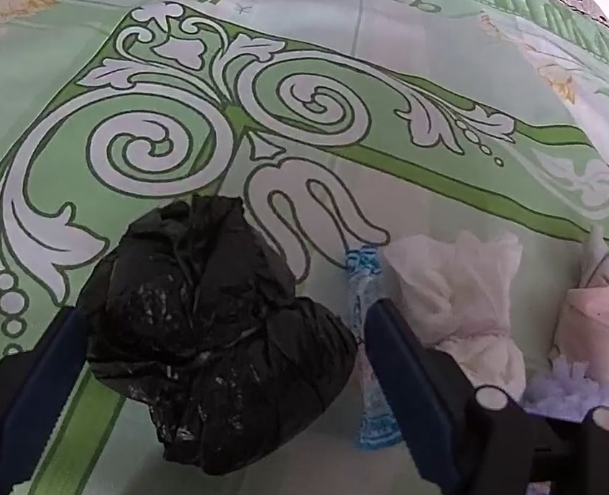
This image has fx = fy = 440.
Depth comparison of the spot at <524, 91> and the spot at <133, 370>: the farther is the spot at <524, 91>.
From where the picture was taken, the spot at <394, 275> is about one hundred seventy-one millimetres away.
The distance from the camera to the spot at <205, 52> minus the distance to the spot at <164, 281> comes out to one hundred twenty-nine millimetres.
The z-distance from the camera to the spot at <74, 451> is one hundred nineteen millimetres.
